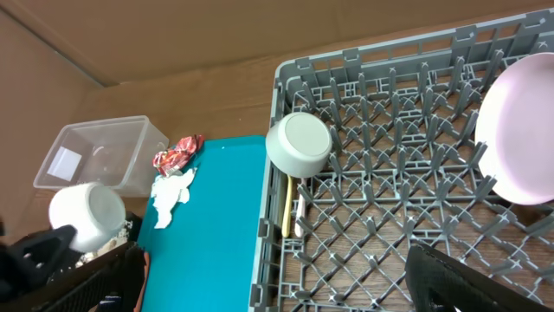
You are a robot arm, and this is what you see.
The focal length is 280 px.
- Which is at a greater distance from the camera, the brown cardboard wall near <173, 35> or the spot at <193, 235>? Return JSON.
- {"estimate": "brown cardboard wall near <173, 35>"}
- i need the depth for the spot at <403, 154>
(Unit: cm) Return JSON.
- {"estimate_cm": 44.0}
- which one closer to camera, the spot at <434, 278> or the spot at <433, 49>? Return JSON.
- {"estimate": "spot at <434, 278>"}
